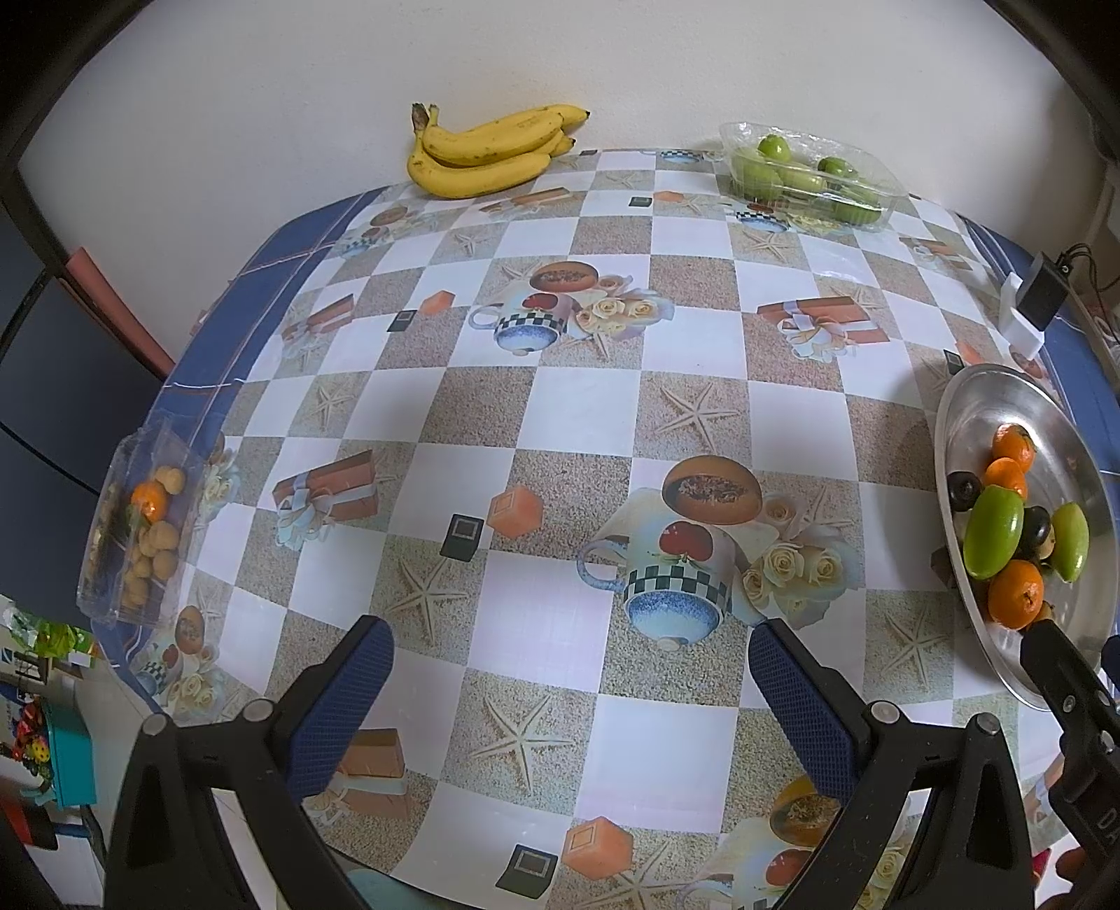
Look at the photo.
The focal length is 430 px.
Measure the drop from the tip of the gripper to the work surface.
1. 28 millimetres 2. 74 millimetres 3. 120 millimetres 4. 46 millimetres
2.
